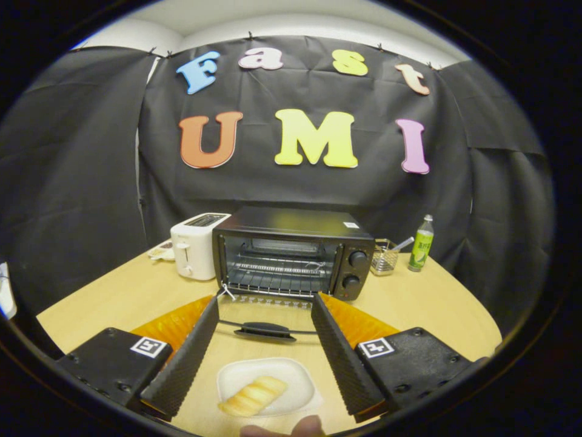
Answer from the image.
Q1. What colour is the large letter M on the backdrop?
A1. Yellow

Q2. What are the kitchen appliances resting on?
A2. They are resting on a light wooden table.

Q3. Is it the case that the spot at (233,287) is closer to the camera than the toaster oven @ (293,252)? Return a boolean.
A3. True

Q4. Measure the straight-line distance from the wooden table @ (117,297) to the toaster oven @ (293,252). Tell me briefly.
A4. The segment joining the wooden table @ (117,297) and the toaster oven @ (293,252) has a length of 538mm.

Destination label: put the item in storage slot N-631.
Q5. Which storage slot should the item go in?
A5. Slot N-631

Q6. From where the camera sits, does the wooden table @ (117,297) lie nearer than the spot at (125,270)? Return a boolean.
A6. True

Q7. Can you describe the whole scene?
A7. A two-jawed gripper reaches over a table holding kitchen appliances, a bottle, a wire basket and a plate with a piece of bread-like food. Behind the table hangs a dark cloth with colourful letters spelling Fast UMI. Part of a hand shows at the bottom edge.

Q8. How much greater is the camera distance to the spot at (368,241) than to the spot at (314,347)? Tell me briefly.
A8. Relative to the camera, the spot at (368,241) is deeper than the spot at (314,347) by 85mm.

